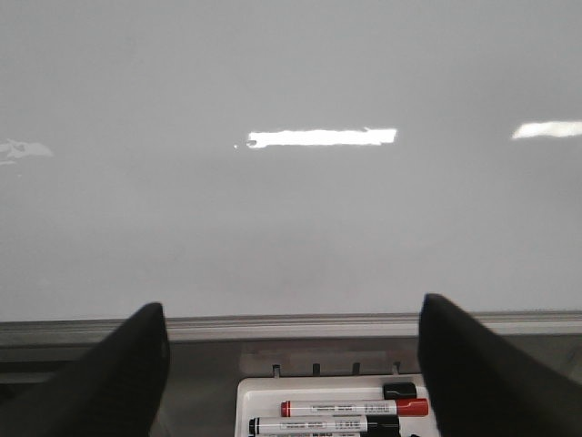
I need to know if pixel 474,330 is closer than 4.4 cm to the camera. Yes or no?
no
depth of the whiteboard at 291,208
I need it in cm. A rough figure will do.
33 cm
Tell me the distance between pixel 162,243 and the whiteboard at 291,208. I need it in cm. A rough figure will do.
10 cm
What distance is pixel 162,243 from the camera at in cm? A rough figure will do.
33 cm
